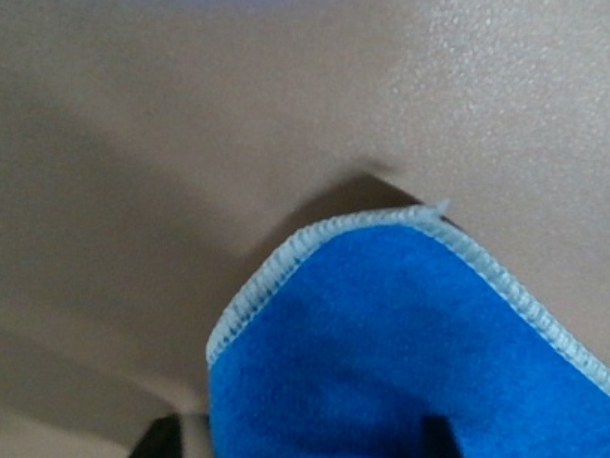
- Compute the depth of the cloth seen at (455, 391) in camera coordinates. Tell me briefly.
- In this image, the depth of the cloth seen at (455, 391) is roughly 14.2 cm.
- Depth of the point at (214, 384) from the viewer? Tell me briefly.
- Measured from the camera, the point at (214, 384) is 13.6 cm away.
- What's the camera depth reading for the point at (284, 169)? Tell me briefly.
- From the viewpoint of this photo, the point at (284, 169) is 12.7 cm away.
- How far from the camera would you say the point at (385, 145) is? Tell me briefly.
- The point at (385, 145) sits 12.4 cm from the camera.
- Estimate how far from the lens the point at (130, 269) is. Tell me briefly.
- The point at (130, 269) appears at a camera distance of 13.7 cm.
